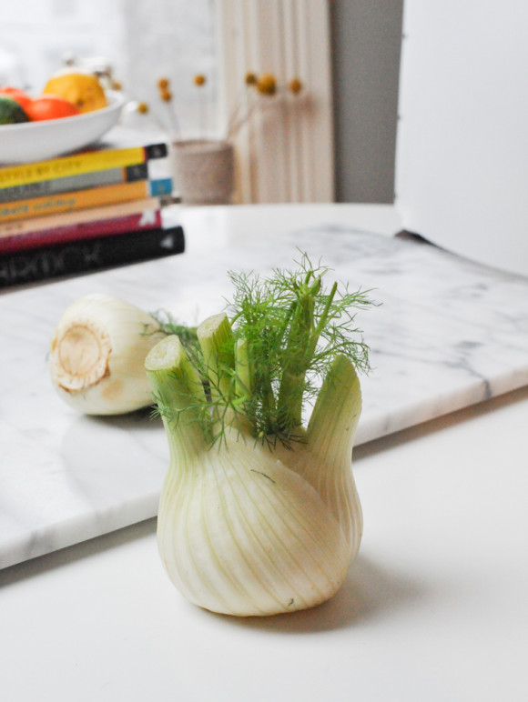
(1) Estimate depth: the green feathery fronds seen at x=271, y=353. Roughly is fine. Spell it out.
Solution: sixty-six centimetres
(2) Could a parallel gripper set to 3 centimetres close around the green feathery fronds seen at x=271, y=353?
Solution: no
(3) How long is the green feathery fronds seen at x=271, y=353, as best you can tell? Roughly is fine. Spell it out.
Solution: eleven centimetres
(4) How long is the lemon please? Roughly is fine. Spell it out.
Solution: eight centimetres
